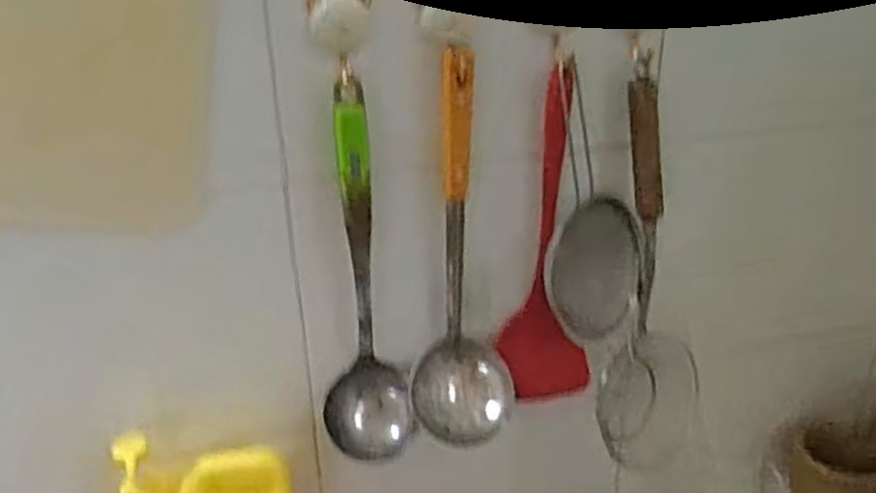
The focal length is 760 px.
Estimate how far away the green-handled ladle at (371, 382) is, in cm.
62.6
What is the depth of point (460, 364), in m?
0.61
